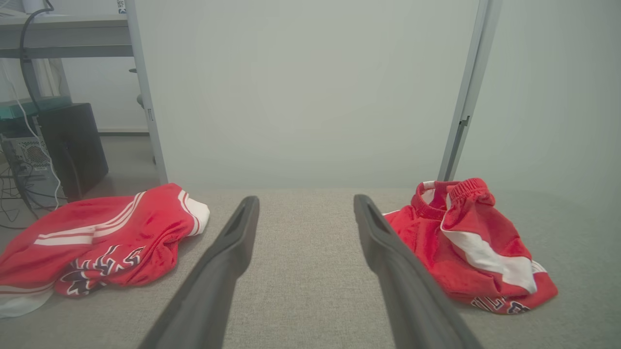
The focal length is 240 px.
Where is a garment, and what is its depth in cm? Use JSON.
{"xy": [456, 231], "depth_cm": 23.6}
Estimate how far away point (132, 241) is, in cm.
29.0
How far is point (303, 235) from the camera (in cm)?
34.7
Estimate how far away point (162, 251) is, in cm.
26.5
